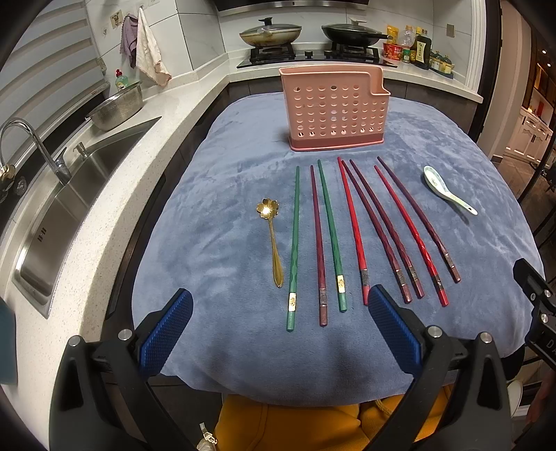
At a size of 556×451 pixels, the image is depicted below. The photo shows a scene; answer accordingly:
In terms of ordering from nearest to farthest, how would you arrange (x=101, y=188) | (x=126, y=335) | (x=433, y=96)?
(x=126, y=335) → (x=101, y=188) → (x=433, y=96)

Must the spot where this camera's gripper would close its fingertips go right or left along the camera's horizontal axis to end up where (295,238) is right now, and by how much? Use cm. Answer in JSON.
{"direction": "right", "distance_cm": 2.1}

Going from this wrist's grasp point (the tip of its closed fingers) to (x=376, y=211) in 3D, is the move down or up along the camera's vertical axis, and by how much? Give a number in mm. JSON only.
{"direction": "up", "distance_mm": 52}

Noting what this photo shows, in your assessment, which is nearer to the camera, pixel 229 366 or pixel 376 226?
pixel 229 366

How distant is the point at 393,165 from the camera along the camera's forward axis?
1.025 ft

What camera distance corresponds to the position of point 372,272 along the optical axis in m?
0.22

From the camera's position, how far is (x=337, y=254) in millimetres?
235

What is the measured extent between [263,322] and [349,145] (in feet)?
1.05

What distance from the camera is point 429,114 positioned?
43.9cm

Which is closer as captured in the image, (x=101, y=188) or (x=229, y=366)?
(x=229, y=366)

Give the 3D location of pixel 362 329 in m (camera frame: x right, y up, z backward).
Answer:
(0.085, -0.105, -0.184)

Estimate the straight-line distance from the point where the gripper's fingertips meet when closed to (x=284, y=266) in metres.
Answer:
0.11

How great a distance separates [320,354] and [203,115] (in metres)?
0.64

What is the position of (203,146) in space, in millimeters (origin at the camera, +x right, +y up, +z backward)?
(-171, 178, -444)

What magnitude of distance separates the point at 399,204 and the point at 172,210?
34.3 centimetres

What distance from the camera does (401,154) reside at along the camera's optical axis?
0.33m

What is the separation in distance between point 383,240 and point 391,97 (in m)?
0.56

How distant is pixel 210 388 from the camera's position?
17.5 centimetres

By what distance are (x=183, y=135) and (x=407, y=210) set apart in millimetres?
486

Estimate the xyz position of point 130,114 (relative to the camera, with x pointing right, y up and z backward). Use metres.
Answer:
(-0.563, 0.421, -0.585)

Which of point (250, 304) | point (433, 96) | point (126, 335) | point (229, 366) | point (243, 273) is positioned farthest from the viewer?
point (433, 96)

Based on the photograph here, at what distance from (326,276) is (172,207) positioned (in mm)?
261

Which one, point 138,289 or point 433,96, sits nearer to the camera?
point 138,289

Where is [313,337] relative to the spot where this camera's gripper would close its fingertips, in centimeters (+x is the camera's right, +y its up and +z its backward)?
(3.5, -7.6, -5.7)

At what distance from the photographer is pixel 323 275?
223mm

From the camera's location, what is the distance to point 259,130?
435 millimetres

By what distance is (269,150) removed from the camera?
0.38m
